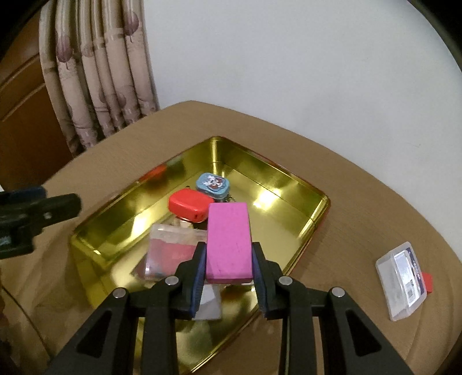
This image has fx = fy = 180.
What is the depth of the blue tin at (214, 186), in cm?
22.6
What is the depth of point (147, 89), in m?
0.63
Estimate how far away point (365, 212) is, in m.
0.22
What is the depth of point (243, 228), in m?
0.12
